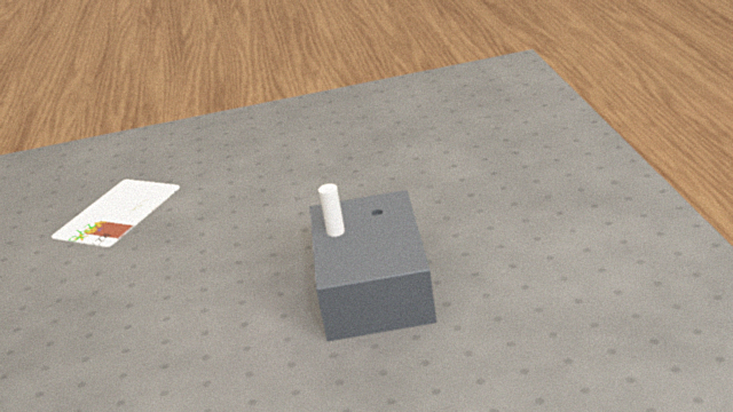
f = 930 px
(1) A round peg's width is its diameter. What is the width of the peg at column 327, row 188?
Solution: around 1.0 centimeters
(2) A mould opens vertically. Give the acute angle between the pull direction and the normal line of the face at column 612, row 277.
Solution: around 0°
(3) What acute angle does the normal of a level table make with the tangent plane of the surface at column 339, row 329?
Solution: around 0°
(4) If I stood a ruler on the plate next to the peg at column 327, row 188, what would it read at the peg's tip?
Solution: around 2.9 centimeters
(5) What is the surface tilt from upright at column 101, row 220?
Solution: around 90°
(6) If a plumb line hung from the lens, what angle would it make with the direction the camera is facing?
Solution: around 61°
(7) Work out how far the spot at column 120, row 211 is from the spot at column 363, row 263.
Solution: around 24.9 centimeters
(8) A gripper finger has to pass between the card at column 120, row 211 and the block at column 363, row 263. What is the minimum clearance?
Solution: around 15.1 centimeters
